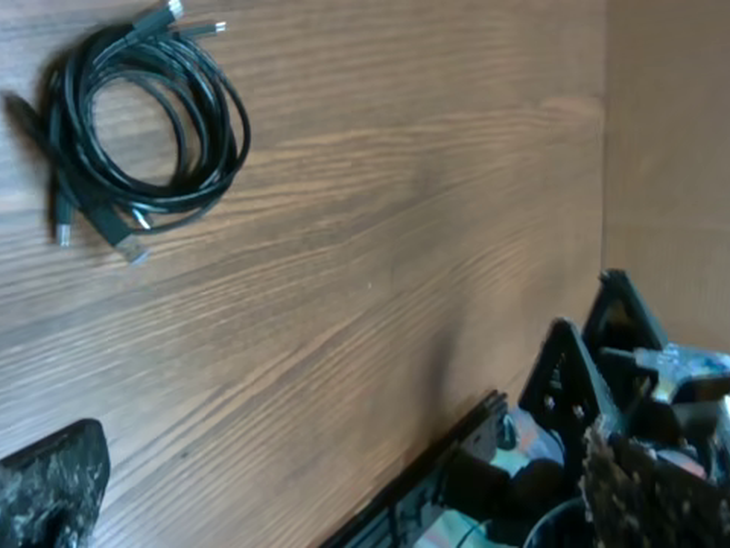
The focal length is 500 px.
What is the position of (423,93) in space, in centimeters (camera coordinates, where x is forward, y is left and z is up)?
(49.3, -5.8, 17.9)

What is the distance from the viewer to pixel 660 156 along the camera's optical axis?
2.741 ft

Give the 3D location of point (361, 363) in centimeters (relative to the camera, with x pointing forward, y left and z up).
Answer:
(47.5, 0.4, -8.6)

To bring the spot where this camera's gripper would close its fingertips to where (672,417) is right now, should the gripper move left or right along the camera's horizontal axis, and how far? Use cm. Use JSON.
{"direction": "right", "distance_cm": 22.7}

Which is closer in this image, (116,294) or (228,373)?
(116,294)

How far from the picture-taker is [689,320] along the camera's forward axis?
887mm

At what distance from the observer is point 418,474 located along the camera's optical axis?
0.545m

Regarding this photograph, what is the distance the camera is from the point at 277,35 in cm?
36.3

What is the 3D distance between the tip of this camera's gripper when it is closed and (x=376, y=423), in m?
0.425

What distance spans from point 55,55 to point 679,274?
95.2 cm

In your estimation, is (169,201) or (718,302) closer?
(169,201)

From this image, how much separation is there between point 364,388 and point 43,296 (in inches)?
11.61

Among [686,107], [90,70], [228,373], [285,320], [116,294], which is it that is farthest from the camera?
[686,107]

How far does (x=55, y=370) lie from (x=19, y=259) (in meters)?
0.067

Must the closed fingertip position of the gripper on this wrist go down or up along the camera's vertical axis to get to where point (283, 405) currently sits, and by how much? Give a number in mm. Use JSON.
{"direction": "down", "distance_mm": 76}

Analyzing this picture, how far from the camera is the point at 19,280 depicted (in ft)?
0.857

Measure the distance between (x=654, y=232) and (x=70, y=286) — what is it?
0.910 m

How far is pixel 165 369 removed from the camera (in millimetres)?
329

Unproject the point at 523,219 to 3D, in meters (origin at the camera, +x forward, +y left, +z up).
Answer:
(0.681, -0.217, 0.074)

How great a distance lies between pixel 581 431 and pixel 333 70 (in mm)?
336

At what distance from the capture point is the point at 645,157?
85.0 centimetres

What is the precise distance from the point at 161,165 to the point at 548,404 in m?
0.319

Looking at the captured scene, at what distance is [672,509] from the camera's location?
7.1 centimetres

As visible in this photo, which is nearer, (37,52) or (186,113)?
(37,52)

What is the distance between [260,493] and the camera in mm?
404

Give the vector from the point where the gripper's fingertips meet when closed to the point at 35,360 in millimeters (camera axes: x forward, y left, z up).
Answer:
(176, 182, -14)

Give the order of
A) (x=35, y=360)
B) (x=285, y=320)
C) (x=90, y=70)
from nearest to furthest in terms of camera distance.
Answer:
(x=90, y=70) → (x=35, y=360) → (x=285, y=320)
